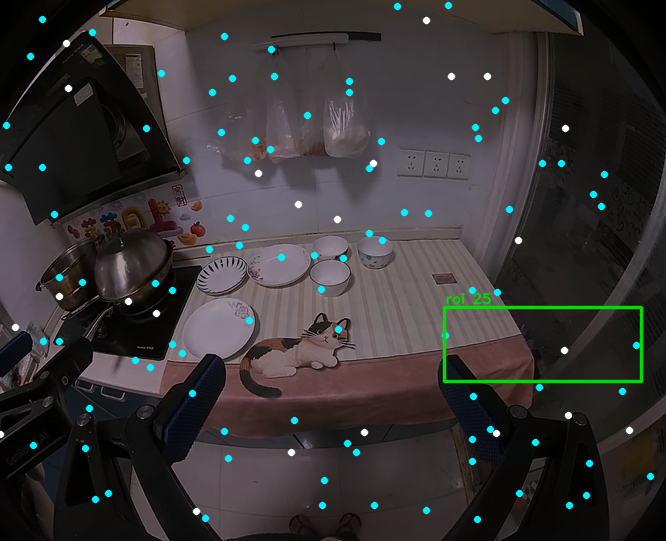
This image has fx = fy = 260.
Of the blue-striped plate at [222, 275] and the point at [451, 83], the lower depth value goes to the point at [451, 83].
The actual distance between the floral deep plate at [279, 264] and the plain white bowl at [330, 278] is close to 201 millimetres.
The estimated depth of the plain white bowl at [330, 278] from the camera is 793 millimetres.
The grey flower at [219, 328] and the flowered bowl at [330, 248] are 453 millimetres apart.
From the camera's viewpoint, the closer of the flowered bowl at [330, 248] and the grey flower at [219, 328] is the grey flower.
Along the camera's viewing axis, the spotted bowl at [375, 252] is 875 millimetres out.
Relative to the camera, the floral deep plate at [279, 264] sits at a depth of 877 millimetres.
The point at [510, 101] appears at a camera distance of 534 millimetres.
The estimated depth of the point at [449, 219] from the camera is 929 millimetres.
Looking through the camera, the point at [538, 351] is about 629 millimetres away.
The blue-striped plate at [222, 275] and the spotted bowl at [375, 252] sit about 543 millimetres from each other.
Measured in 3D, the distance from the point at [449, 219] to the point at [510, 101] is 535 millimetres.
